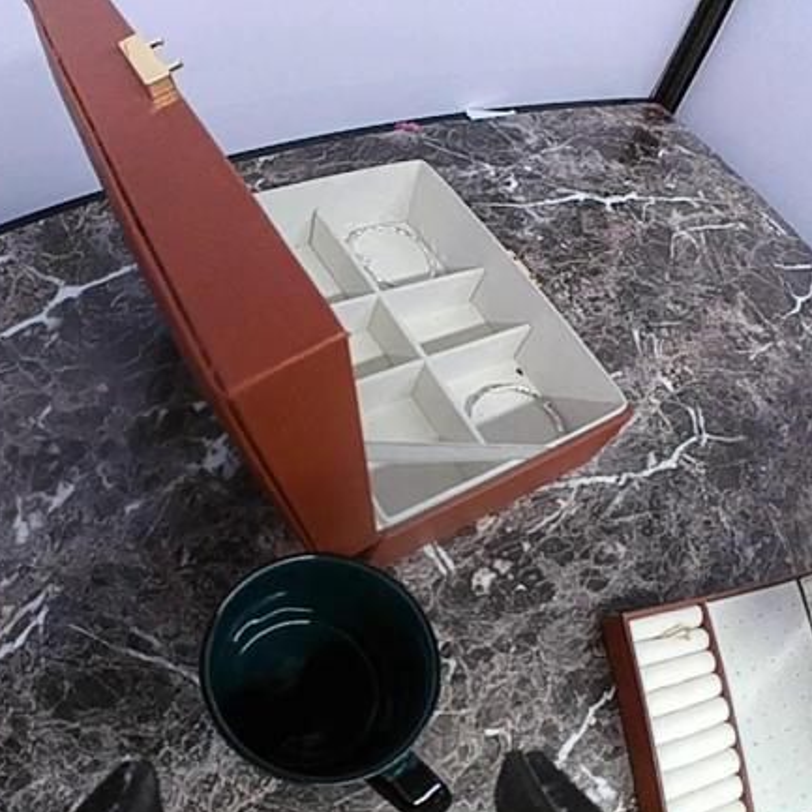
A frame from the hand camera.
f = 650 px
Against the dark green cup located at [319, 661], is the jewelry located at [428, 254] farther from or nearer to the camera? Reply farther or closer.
farther
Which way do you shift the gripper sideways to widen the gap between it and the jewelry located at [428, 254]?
left
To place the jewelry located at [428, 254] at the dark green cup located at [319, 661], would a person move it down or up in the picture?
down
